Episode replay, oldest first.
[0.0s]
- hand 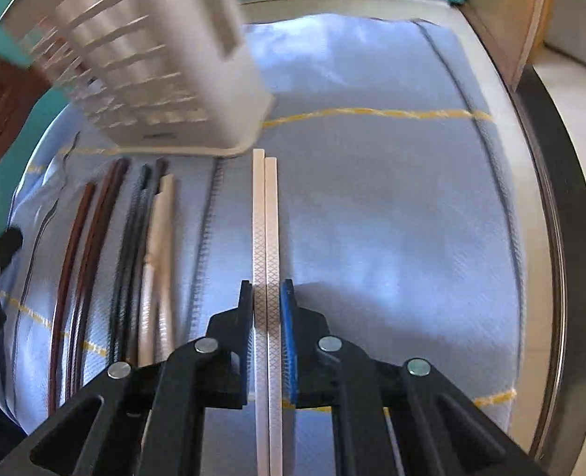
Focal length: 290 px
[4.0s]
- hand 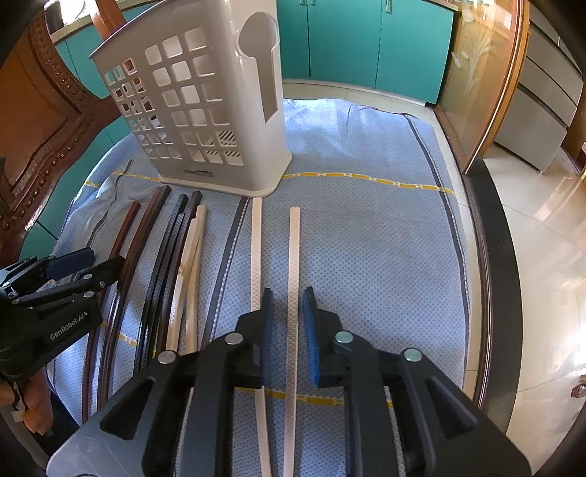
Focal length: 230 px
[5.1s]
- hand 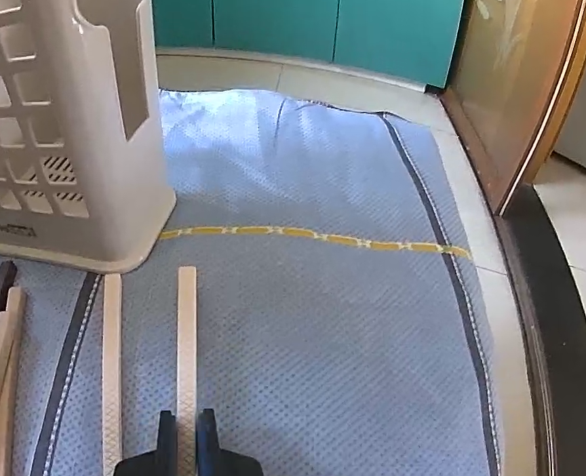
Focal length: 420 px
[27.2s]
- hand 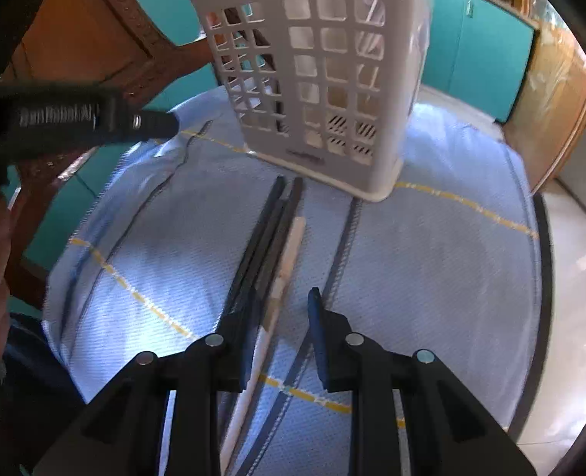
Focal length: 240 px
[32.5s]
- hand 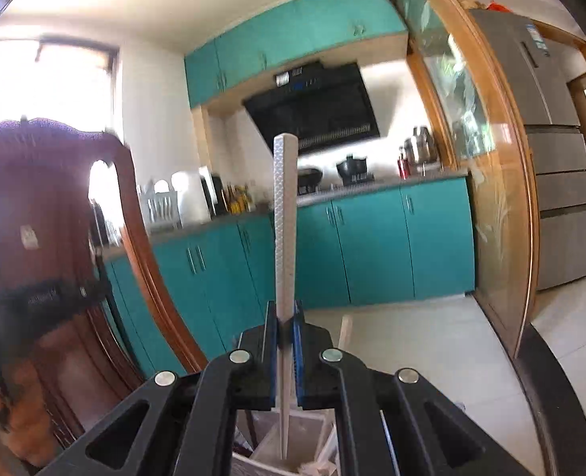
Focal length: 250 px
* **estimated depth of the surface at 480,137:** 81 cm
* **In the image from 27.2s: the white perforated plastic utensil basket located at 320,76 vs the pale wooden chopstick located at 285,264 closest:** the white perforated plastic utensil basket
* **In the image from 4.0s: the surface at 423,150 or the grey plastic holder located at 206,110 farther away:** the surface at 423,150
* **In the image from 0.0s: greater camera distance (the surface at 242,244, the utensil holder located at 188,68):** the surface at 242,244
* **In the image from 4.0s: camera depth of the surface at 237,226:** 16 cm
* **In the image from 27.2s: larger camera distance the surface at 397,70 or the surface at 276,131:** the surface at 276,131
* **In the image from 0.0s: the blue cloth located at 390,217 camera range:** 13 cm
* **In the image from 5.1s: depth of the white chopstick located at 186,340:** 15 cm
